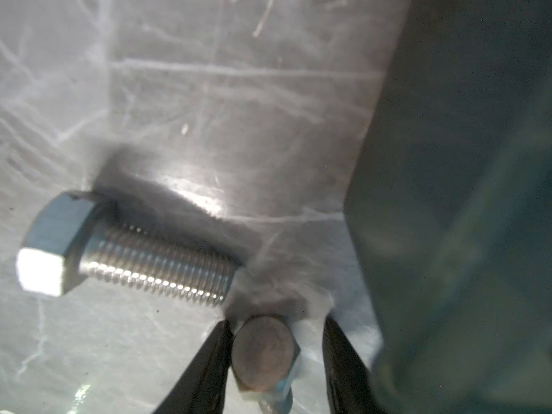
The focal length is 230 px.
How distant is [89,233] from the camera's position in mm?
59

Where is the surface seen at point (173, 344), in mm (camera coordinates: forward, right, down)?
(108, -47, 59)

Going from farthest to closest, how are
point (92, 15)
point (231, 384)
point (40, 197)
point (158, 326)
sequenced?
point (231, 384), point (158, 326), point (40, 197), point (92, 15)

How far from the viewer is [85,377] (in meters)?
0.12

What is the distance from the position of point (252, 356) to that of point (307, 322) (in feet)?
0.09

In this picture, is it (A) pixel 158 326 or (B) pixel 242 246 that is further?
(A) pixel 158 326

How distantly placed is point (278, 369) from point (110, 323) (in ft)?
0.25

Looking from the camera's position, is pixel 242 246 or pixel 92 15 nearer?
pixel 92 15

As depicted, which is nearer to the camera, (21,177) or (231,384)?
(21,177)

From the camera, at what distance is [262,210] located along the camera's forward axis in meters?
0.07

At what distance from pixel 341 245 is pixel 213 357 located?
0.171 feet

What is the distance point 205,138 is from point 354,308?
7.9 centimetres

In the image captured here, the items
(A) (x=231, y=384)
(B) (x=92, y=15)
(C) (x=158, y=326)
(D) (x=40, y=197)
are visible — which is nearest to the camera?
(B) (x=92, y=15)

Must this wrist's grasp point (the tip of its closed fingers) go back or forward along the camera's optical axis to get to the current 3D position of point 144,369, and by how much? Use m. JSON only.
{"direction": "forward", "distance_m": 0.023}

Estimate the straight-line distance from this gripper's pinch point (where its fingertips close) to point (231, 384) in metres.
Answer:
0.05

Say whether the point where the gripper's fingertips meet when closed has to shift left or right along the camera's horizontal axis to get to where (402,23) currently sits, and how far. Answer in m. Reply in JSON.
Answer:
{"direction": "right", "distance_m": 0.028}

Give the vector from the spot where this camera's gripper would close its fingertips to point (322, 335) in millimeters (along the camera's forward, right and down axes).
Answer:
(2, 20, 2)

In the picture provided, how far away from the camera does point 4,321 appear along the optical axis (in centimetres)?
10.5

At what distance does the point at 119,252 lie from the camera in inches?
2.45

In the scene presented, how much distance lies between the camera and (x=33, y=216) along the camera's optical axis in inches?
3.02

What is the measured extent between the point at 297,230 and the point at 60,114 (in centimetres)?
7.2

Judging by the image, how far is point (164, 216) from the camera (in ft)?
0.24

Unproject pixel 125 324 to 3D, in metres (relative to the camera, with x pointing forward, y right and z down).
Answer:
(0.102, -0.065, 0.048)

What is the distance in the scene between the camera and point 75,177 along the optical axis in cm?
6.9

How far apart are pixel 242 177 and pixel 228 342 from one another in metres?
0.06

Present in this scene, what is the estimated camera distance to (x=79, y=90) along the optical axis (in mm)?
58

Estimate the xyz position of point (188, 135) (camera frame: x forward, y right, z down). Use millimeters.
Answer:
(62, -23, -18)
